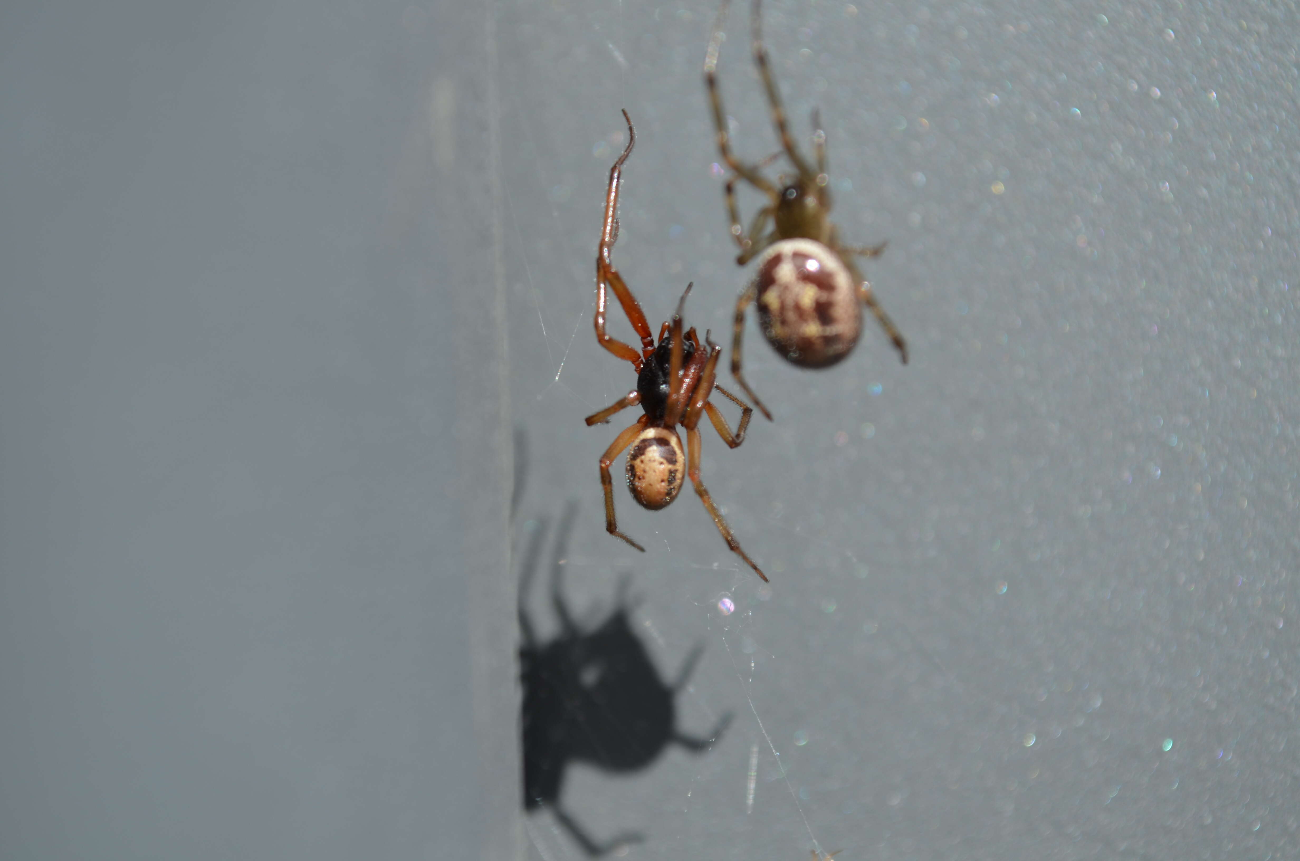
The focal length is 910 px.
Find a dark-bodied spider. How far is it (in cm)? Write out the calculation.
Position in the image: (660, 392)
Edges: (625, 111), (758, 575)
Size in pixels = √((758 − 625)² + (575 − 111)²) = 483 px
Physical size ≈ 2.0 cm
Distance = focal length × physical size ÷ size in pixels = 910 × 2.0 ÷ 483 = 3.8 cm
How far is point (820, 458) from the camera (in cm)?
5.3
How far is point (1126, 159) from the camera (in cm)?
4.5
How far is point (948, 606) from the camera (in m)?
0.051
